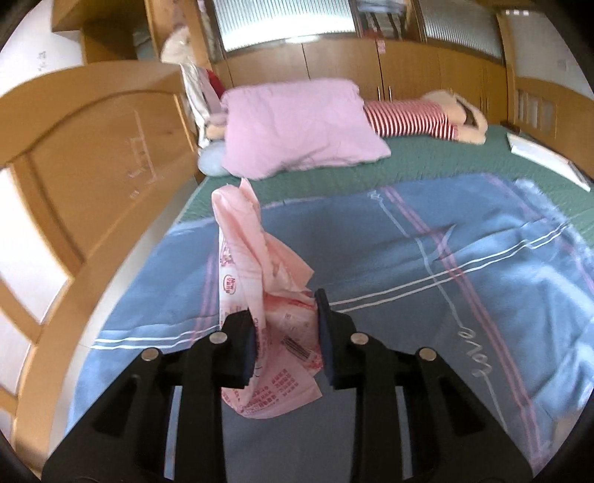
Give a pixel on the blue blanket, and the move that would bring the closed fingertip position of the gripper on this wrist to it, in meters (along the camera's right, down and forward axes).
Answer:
[463, 268], offset (0.246, 0.006, 0.118)

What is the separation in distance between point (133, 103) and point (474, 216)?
0.807m

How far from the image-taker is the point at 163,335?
262 mm

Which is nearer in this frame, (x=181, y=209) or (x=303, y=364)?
(x=303, y=364)

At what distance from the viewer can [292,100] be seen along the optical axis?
0.652 m

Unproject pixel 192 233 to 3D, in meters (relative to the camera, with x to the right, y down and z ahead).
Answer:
(-0.208, -0.013, 0.463)

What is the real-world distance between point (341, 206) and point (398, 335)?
276 millimetres

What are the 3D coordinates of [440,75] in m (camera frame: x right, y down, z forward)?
(0.851, -0.913, 0.809)

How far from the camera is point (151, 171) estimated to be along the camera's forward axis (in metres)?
0.503

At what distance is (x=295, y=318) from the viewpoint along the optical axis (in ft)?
0.334

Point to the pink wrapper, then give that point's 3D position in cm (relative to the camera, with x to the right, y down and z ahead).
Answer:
(259, 297), at (-1.3, 2.6, 9.8)

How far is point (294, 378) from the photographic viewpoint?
99 mm

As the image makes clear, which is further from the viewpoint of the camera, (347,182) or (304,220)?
(347,182)

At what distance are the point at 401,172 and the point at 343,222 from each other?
0.262 meters

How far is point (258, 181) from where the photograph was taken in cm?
60.9

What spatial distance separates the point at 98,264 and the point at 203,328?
10.02 inches

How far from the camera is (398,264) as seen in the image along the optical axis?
0.287 metres

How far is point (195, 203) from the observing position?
60.0 cm

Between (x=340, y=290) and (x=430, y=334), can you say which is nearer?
(x=430, y=334)
